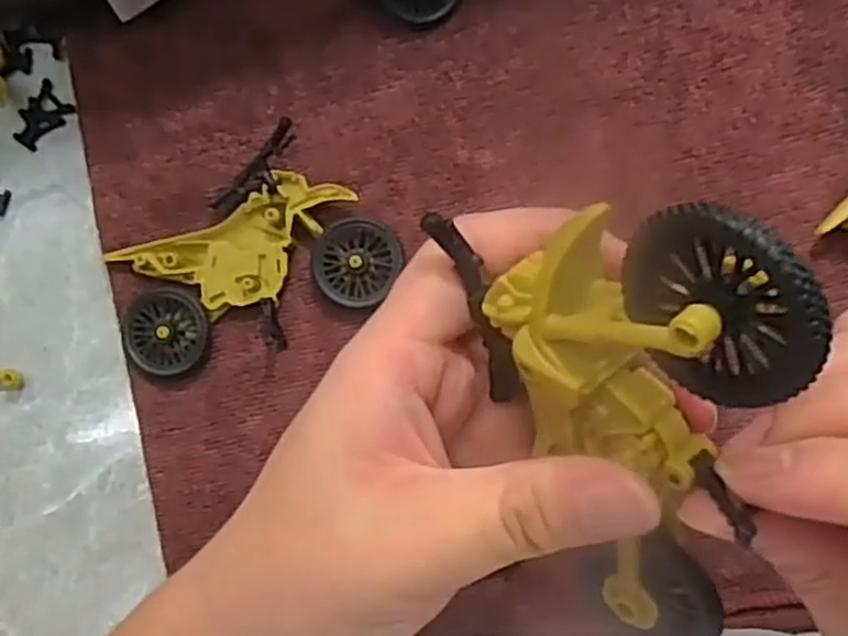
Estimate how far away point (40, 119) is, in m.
0.37
